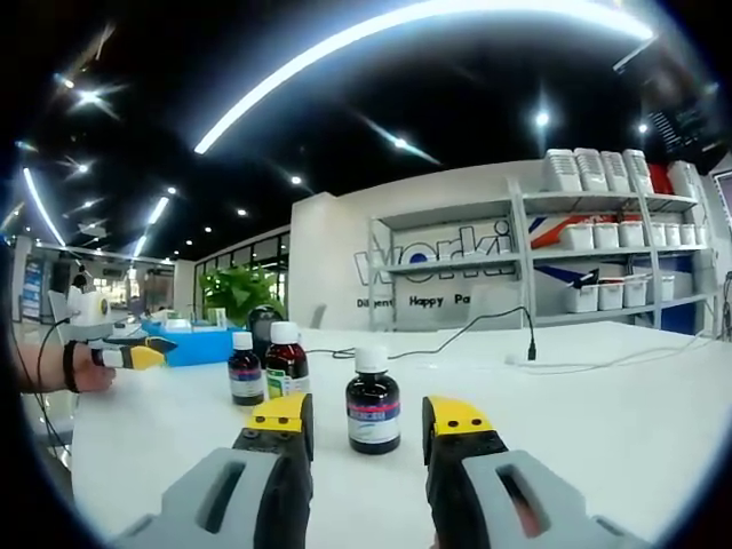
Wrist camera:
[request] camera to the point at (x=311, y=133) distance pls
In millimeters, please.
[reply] 2331 millimeters.
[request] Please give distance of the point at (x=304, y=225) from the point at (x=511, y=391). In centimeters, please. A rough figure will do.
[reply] 373 centimeters.
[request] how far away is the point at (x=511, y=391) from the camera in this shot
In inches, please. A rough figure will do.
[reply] 11 inches.
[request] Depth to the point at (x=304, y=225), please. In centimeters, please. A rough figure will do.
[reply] 361 centimeters.
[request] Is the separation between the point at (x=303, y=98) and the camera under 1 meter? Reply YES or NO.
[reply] NO.
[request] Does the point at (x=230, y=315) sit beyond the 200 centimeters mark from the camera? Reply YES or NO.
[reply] NO.
